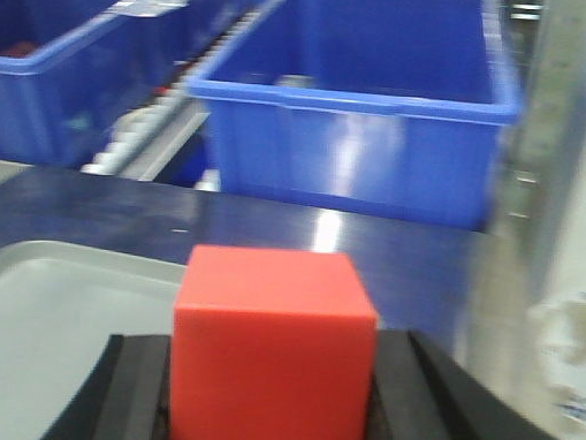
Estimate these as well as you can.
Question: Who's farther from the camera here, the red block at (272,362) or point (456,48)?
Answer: Point (456,48).

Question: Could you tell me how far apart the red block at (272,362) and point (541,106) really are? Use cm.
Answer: About 67.5 cm.

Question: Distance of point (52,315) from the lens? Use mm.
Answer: About 466 mm.

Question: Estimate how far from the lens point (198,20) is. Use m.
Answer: About 1.205 m.

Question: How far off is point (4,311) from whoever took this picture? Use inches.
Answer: About 18.4 in.

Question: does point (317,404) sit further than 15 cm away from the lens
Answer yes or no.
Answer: No.

